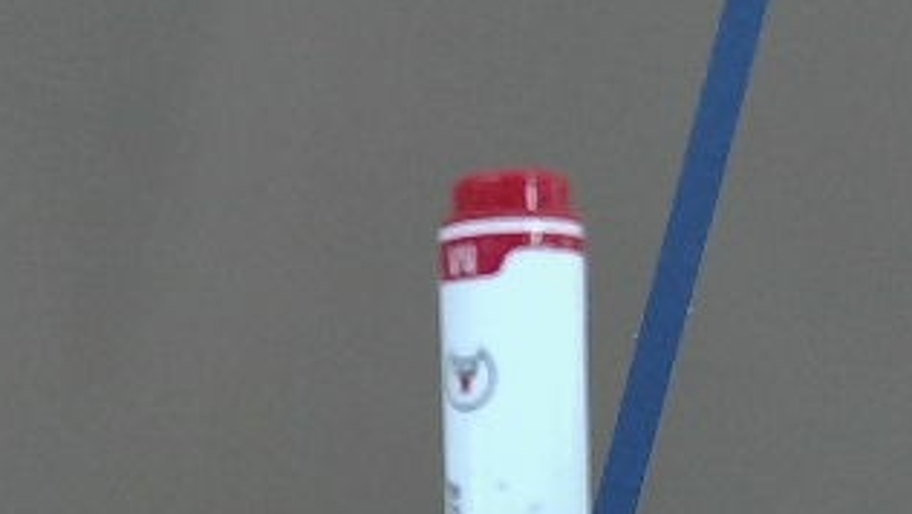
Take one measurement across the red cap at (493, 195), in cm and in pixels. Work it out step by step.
Actual span ≈ 1.1 cm
Opposite edges: (453, 196), (569, 194)
Span in the image = √((569 − 453)² + (196 − 194)²) = 116 px
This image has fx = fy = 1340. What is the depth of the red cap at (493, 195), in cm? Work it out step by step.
Distance = focal length × actual span / span in the image = 1340 × 1.1 / 116 = 12.7 cm
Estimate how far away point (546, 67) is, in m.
0.323
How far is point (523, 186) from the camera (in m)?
0.123
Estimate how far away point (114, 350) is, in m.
0.330
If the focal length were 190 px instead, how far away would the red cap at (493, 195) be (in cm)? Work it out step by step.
Distance = focal length × actual span / span in the image = 190 × 1.1 / 116 = 1.8 cm
